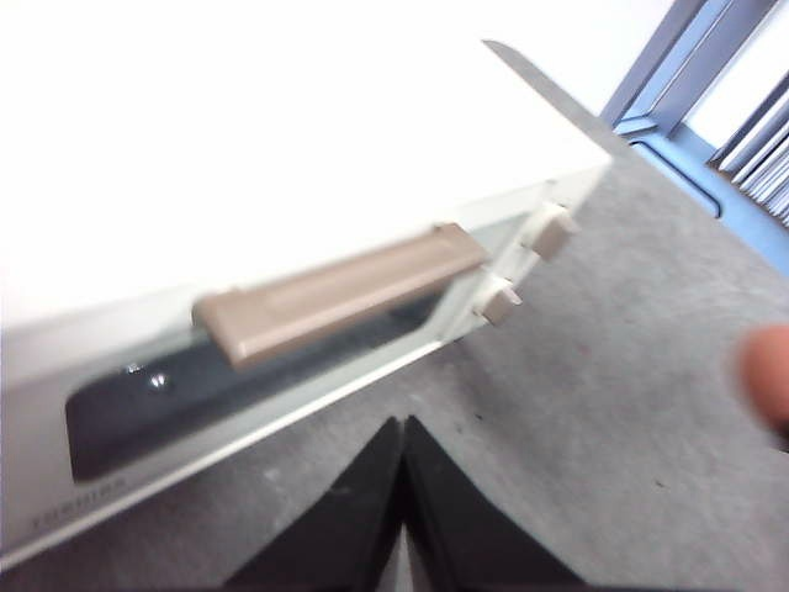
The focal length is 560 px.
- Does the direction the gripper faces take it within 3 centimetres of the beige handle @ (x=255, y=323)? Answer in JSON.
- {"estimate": false}
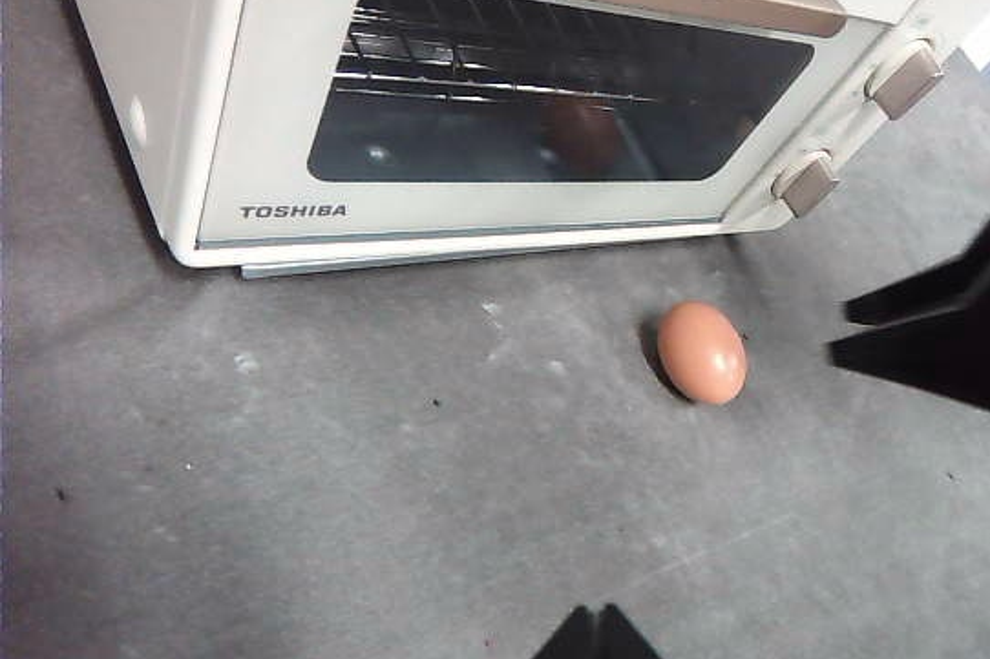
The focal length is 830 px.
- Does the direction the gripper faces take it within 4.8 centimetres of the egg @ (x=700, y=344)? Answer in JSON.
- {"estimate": false}
